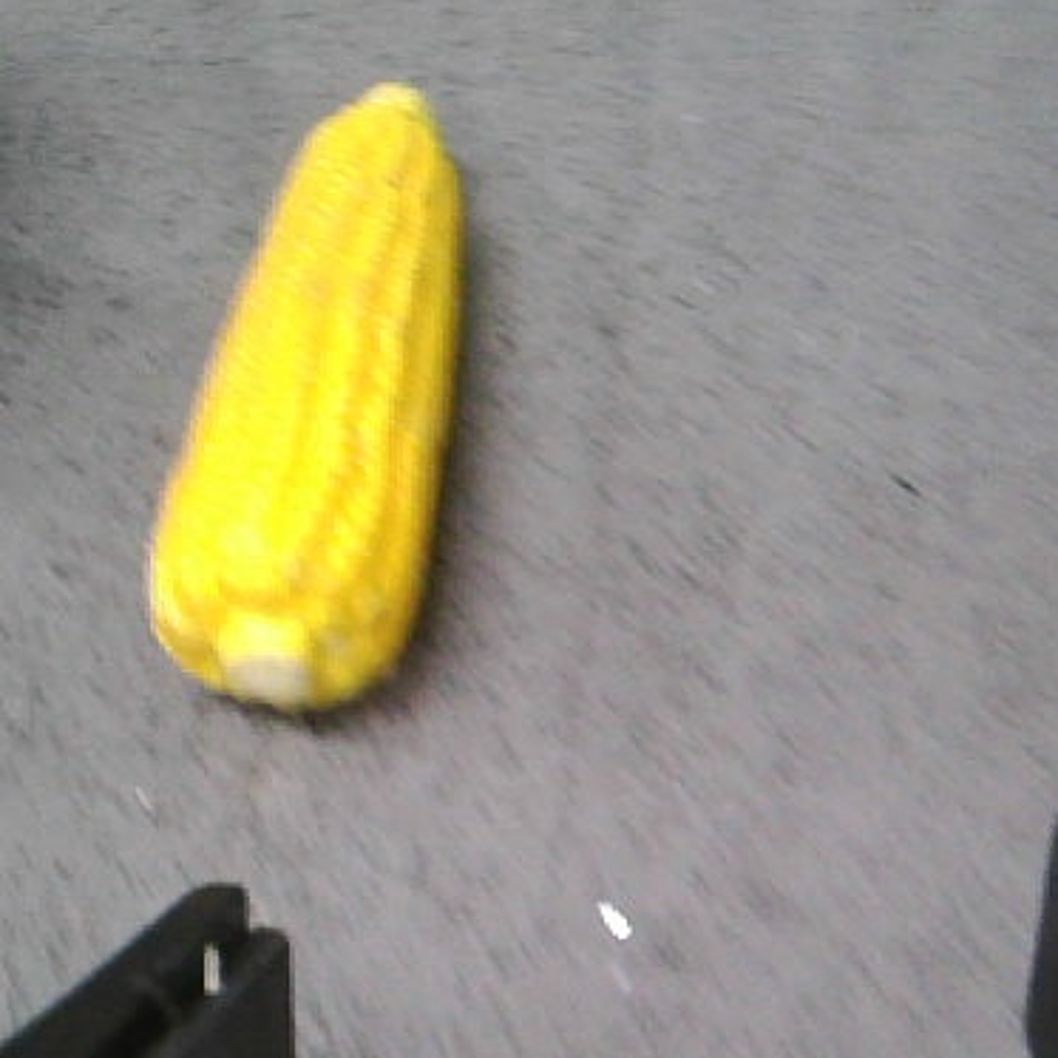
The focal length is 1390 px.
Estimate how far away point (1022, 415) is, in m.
0.362
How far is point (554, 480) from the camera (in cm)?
33.0
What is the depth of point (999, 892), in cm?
28.0
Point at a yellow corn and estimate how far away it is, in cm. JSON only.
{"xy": [290, 540], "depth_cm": 25.3}
